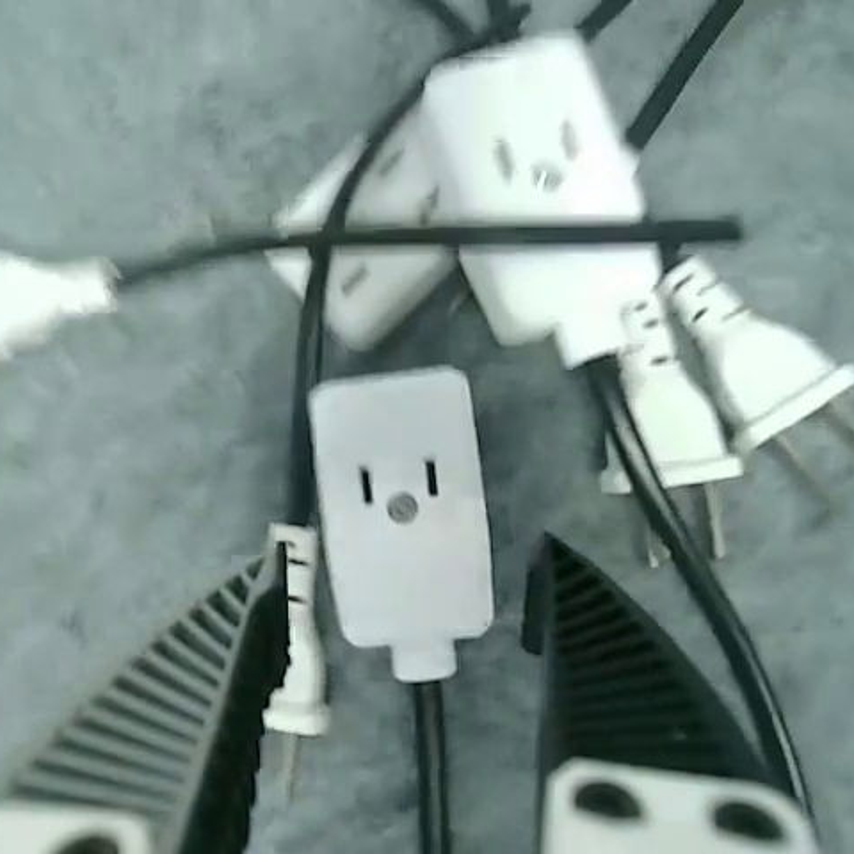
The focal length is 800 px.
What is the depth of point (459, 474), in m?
0.15
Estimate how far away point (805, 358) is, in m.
0.16
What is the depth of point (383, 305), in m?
0.16
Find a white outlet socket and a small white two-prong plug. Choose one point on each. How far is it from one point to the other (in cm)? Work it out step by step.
White outlet socket: pixel (376, 285), depth: about 16.4 cm
Small white two-prong plug: pixel (771, 374), depth: about 15.6 cm
Offset in the image plane: about 7.9 cm
Depth offset = 16.4 - 15.6 = 0.8 cm
Total distance = sqrt(offset in the image plane^2 + depth offset^2) = sqrt(7.9^2 + 0.8^2) = 7.9 cm
